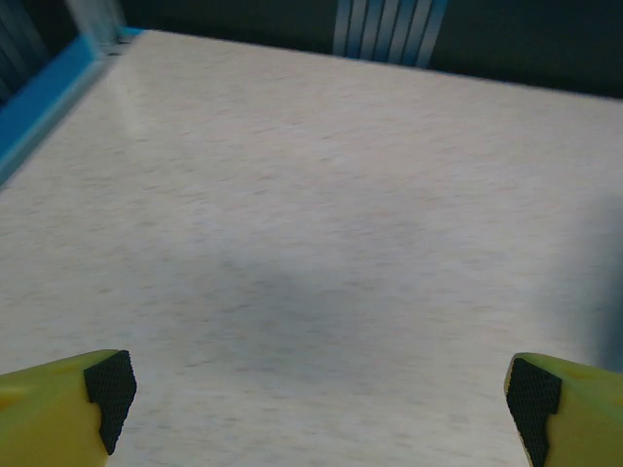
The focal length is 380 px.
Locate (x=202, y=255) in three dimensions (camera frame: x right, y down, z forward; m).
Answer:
(-0.087, 0.018, 0.303)

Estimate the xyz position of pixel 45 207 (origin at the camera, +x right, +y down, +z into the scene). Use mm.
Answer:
(-228, -22, 322)

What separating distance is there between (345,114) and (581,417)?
387mm

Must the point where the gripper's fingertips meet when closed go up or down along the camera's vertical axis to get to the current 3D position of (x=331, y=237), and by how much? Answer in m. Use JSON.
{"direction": "up", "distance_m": 0.030}

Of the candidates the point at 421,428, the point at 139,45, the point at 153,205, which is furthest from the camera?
the point at 139,45

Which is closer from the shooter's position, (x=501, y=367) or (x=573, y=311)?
(x=501, y=367)

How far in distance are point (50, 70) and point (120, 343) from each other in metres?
0.380

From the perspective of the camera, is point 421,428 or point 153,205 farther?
point 153,205

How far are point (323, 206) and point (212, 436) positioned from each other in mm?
197

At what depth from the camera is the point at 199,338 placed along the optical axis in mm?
263

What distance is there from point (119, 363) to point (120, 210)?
268mm

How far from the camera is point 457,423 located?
239mm

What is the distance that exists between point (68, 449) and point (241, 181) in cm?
29.4

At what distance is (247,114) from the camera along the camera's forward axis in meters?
0.409

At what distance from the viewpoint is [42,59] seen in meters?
0.443

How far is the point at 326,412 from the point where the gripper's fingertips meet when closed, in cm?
16.7

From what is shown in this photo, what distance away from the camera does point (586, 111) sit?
44.7 centimetres

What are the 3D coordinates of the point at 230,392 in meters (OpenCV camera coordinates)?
(-0.052, 0.103, 0.243)

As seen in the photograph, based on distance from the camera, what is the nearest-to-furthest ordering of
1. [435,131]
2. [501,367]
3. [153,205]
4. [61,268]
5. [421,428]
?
[421,428] → [501,367] → [61,268] → [153,205] → [435,131]

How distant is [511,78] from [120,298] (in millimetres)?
516

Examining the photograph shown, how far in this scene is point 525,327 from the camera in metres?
0.281

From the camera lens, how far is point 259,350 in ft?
0.855

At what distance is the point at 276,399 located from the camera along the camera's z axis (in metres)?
0.243

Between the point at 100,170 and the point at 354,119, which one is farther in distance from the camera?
the point at 354,119

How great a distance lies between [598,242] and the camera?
1.089 feet

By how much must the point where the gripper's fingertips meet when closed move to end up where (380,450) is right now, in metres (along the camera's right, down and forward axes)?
(0.040, 0.098, 0.135)

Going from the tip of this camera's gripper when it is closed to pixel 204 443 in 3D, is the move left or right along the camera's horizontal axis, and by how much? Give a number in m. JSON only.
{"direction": "left", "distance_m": 0.065}
